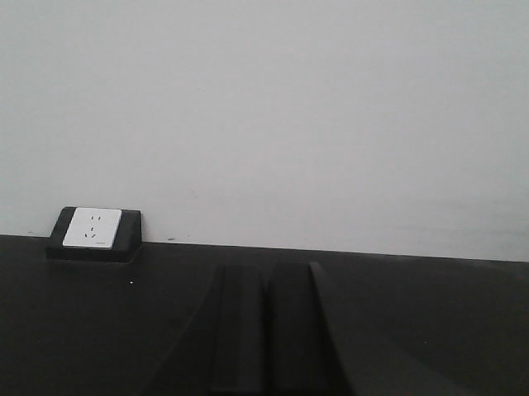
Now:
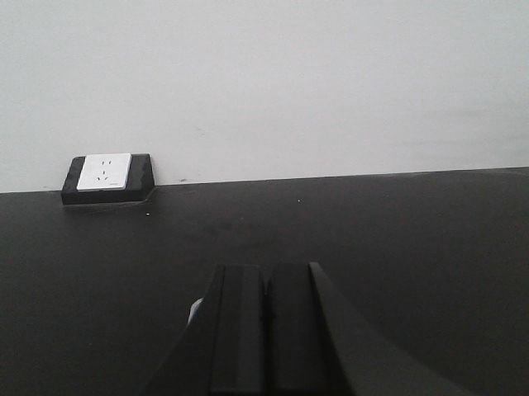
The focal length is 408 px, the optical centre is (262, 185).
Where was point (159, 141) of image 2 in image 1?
[151, 199]
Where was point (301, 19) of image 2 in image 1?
[305, 100]
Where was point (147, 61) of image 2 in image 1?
[149, 123]
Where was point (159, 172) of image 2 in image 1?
[147, 229]
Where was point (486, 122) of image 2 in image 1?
[476, 215]
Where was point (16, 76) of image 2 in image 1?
[15, 123]
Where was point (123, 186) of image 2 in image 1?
[110, 247]
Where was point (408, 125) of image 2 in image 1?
[400, 210]
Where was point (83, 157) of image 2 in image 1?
[72, 209]
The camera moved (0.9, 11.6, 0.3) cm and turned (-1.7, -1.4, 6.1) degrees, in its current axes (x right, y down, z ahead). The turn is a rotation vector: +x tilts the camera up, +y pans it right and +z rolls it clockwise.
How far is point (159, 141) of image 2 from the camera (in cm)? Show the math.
Same point in image 1: (151, 199)
Lens distortion: small
With the camera's turn undone = (151, 199) rotated by (1.7, 1.4, -6.1) degrees = (163, 198)
Shift in y = 198 - 141 = 57 px
Pixels from centre = 198 - 185 = 13 px
Depth = (focal length * move down - pixels from centre * move ahead) / shift = (408 * 11.6 - 13 * 0.3) / 57 = (4732.8 - 3.9) / 57 = 4728.9 / 57 = 83.0 cm
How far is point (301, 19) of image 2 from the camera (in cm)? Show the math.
Same point in image 1: (305, 100)
Lens distortion: small
With the camera's turn undone = (305, 100) rotated by (1.7, 1.4, -6.1) degrees = (305, 82)
Shift in y = 82 - 19 = 63 px
Pixels from centre = 82 - 185 = -103 px
Depth = (focal length * move down - pixels from centre * move ahead) / shift = (408 * 11.6 - (-103) * 0.3) / 63 = (4732.8 - (-30.9)) / 63 = 4763.7 / 63 = 75.6 cm
